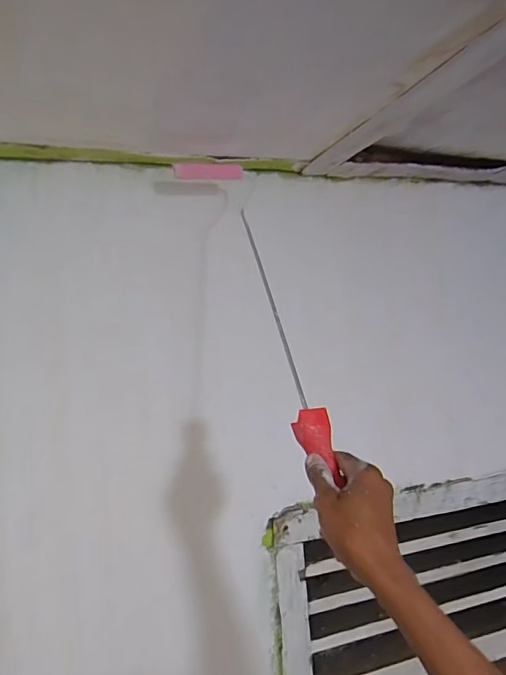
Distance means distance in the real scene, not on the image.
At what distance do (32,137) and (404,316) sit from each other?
0.746 m

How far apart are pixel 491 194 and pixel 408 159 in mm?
276

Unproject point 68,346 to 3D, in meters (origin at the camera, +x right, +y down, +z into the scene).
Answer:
(-0.300, 0.015, 0.754)

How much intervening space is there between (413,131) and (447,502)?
71.0 cm

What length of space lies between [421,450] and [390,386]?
0.137 meters

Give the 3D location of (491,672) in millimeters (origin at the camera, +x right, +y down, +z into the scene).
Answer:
(159, 223, 310)

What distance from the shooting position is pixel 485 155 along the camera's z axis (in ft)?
3.004

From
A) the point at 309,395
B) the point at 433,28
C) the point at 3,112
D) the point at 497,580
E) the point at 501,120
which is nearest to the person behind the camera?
the point at 433,28

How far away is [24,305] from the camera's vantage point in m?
0.743

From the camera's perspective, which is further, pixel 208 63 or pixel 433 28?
pixel 208 63

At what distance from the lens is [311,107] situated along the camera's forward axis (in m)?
0.700

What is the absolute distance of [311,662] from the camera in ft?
2.748

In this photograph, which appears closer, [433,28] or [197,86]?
[433,28]

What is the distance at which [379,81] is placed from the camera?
24.01 inches

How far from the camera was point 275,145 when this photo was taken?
0.768 metres

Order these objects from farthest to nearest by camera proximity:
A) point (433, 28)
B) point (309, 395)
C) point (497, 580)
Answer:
point (497, 580)
point (309, 395)
point (433, 28)

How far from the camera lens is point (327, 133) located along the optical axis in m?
0.739

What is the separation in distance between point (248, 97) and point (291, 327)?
41.1 centimetres

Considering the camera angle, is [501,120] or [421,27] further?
[501,120]

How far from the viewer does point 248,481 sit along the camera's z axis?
2.680 ft

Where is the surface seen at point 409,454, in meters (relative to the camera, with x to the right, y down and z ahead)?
(0.311, 0.233, 0.925)

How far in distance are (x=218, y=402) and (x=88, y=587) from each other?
367 millimetres

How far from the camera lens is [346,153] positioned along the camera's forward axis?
2.656 ft
